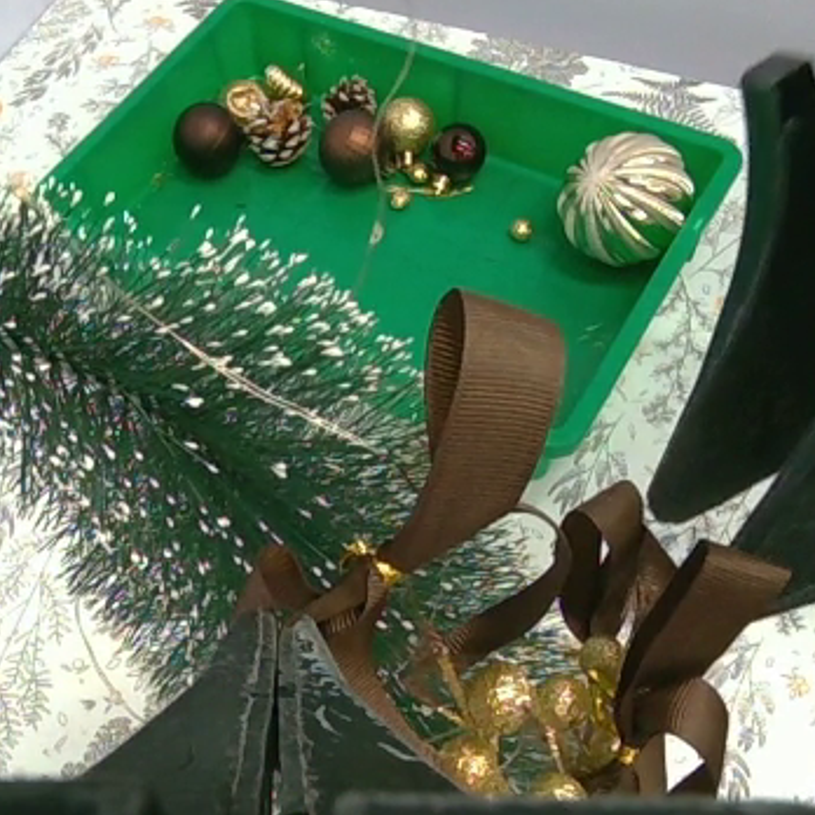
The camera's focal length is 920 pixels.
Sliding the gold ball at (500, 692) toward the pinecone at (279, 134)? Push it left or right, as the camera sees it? left
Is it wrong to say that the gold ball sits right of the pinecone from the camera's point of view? no
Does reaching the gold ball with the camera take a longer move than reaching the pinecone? no
